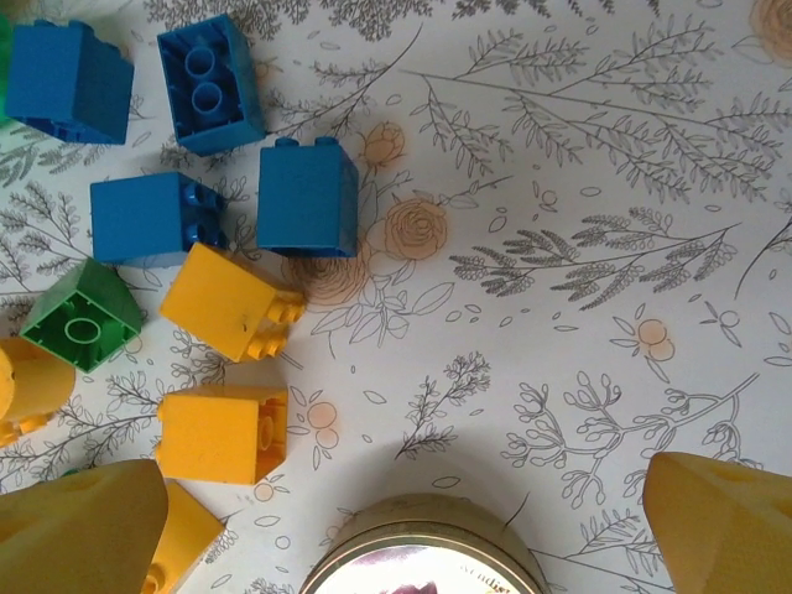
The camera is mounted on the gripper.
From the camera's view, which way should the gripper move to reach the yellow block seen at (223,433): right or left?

left

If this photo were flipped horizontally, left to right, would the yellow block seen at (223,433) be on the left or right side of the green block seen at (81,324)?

left

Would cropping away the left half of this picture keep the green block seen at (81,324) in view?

no

